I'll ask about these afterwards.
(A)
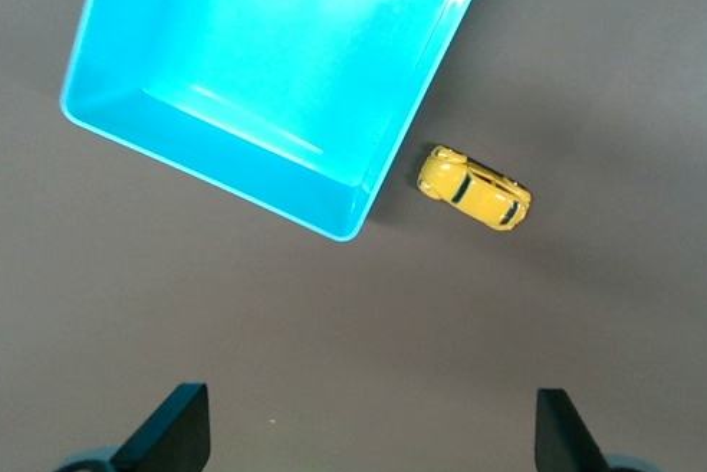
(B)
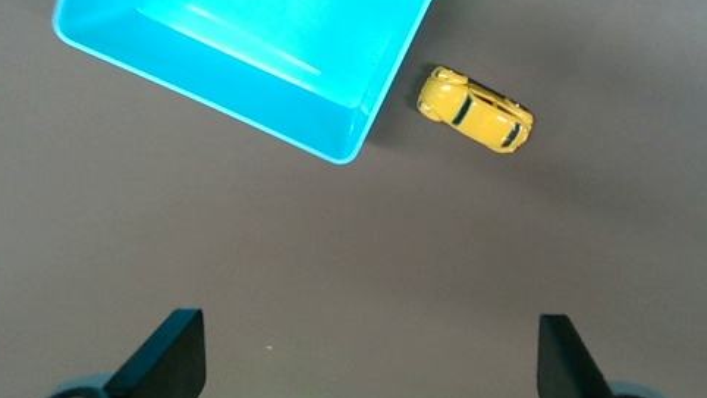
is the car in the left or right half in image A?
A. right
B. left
A.
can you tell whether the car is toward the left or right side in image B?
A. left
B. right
B.
